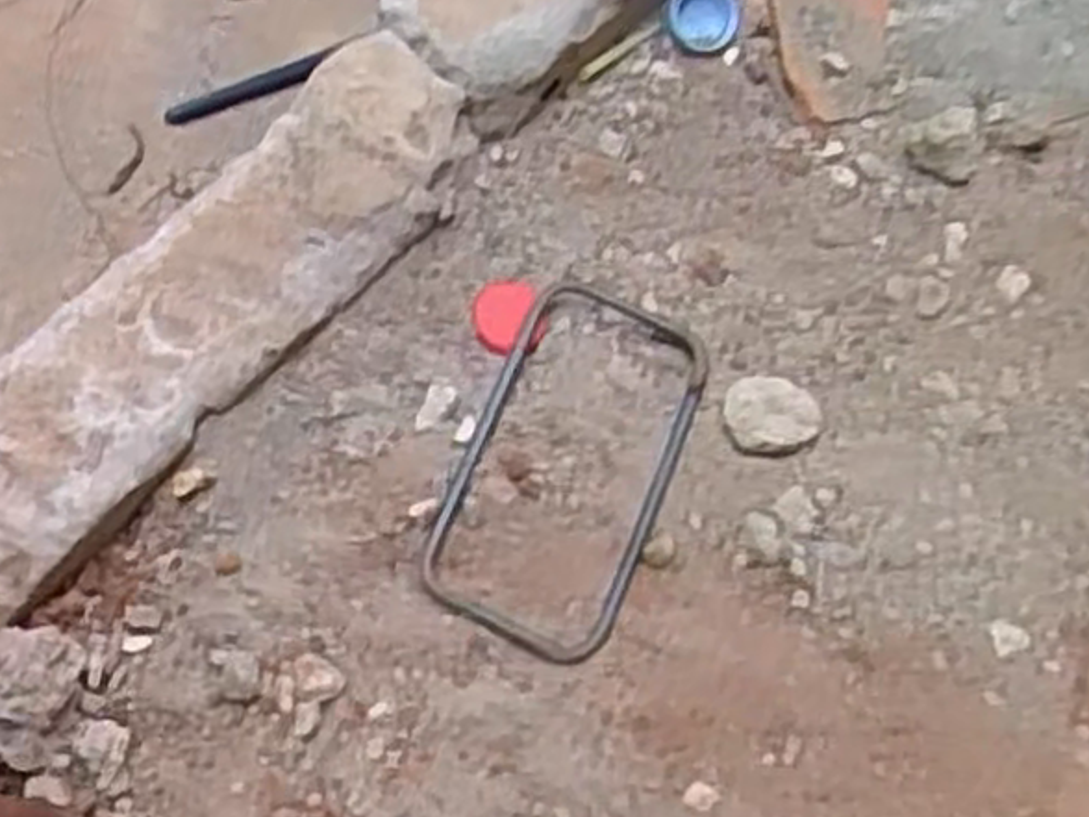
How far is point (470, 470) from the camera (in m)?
0.54
